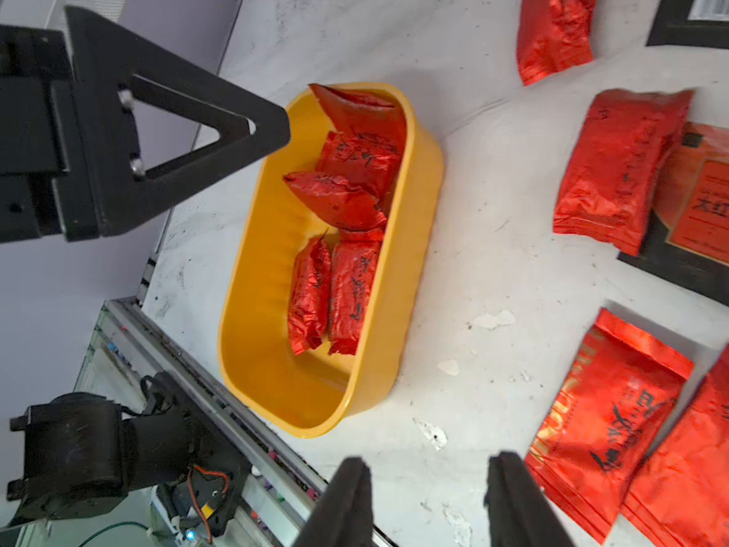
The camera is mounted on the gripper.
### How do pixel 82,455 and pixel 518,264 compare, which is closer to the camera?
Pixel 518,264

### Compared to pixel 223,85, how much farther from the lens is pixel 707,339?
0.032 m

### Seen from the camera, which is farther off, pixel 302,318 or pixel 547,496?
Pixel 302,318

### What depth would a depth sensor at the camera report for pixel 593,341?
0.232 m

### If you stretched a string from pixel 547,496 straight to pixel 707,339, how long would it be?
0.122 m

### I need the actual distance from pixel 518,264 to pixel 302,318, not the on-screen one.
0.190 m

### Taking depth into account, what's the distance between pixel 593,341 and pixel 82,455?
0.406 m

